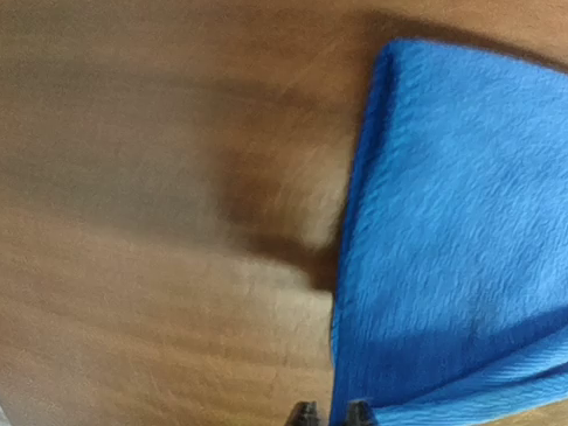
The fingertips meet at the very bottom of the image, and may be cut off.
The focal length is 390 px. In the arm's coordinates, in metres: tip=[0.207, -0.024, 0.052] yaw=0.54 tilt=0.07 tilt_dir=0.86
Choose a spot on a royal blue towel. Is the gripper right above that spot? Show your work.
Royal blue towel: pixel (515, 277)
Going straight down, the gripper lands at: (322, 311)
Error right in the image ≈ 0.073 m
Error up in the image ≈ 0.010 m
Image right, in the arm's axes = (cos(yaw), sin(yaw)) = (cos(0.54), sin(0.54)) = (0.858, 0.514)
Image up, in the arm's axes = (-sin(yaw), cos(yaw)) = (-0.514, 0.858)
Move = error right · image right + error up · image up = 0.073 · (0.858, 0.514) + 0.010 · (-0.514, 0.858) = (0.057, 0.046) m
Goal = tip + move = (0.207, -0.024) + (0.057, 0.046) = (0.264, 0.022) m
Length of the move = √(0.057² + 0.046²) = 0.073 m
Lined up (within 0.02 m)? 0.073 ≥ 0.02, so no
